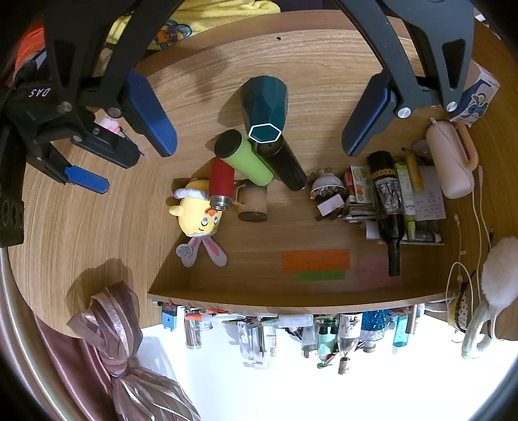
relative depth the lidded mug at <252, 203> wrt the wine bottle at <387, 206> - 0.201 metres
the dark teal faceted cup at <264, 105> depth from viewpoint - 0.237 metres
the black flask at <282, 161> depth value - 0.394 metres
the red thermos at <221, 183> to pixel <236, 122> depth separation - 0.097 metres
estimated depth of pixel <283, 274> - 0.586 metres
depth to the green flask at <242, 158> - 0.384 metres
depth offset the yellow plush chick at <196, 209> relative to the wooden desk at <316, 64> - 0.331 metres
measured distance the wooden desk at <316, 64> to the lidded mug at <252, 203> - 0.416 metres
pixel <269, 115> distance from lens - 0.237 metres
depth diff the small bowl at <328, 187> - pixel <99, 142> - 0.429 metres
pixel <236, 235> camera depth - 0.663 metres
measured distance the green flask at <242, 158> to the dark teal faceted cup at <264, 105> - 0.156 metres
